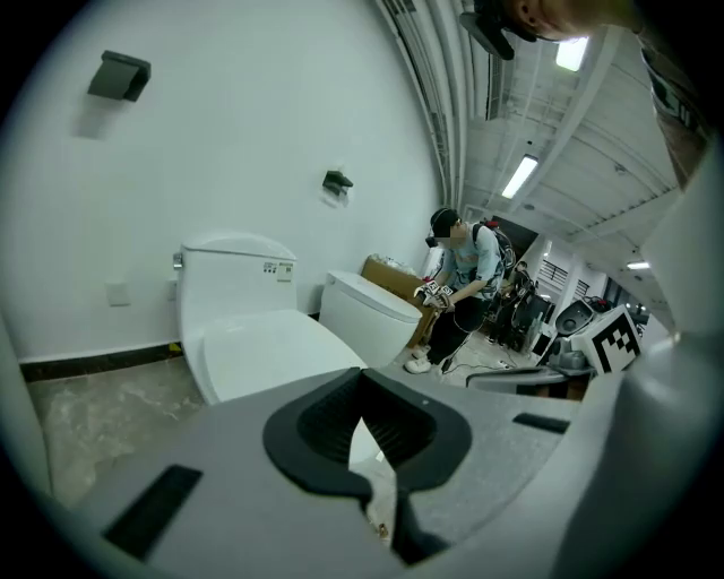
is the camera less than 5.9 m away from the surface at 407,224
Answer yes or no.
Yes.
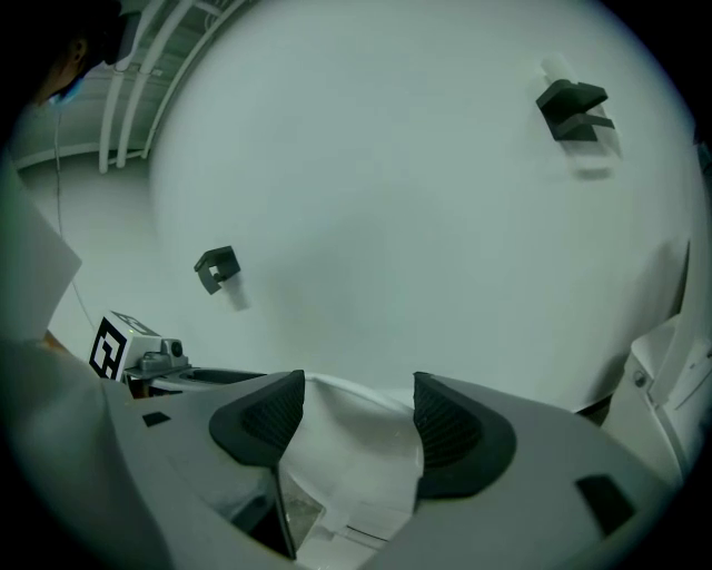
is the camera less than 0.95 m away from the surface at 286,296
Answer yes or no.
Yes.
